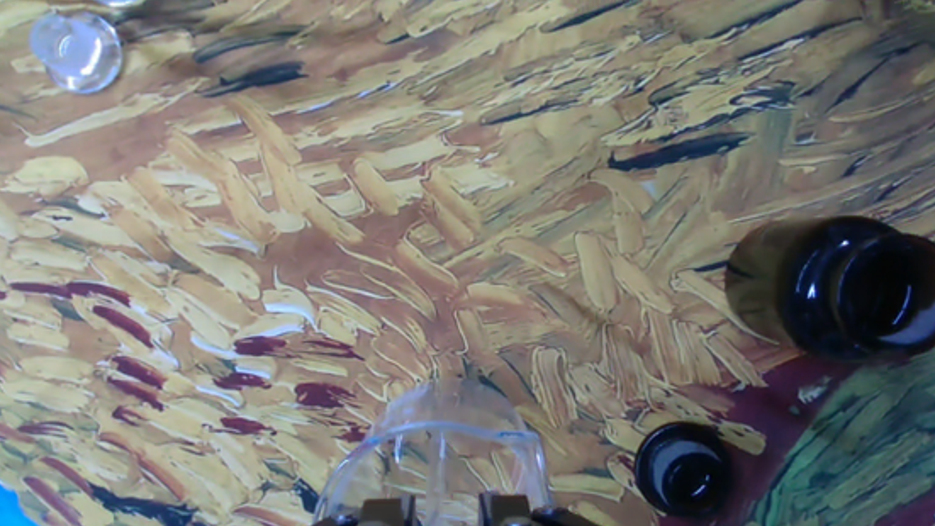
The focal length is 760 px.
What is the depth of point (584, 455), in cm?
37.1
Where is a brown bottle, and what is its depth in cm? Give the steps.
Location: (844, 285)
Edges: (844, 218), (844, 358)
Span in pixels = 358 − 218 = 140 px
Real span ≈ 5.1 cm
Depth = focal length × real span / span in pixels = 760 × 5.1 / 140 = 27.7 cm
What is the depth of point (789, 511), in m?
0.37
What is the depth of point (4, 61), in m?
0.37
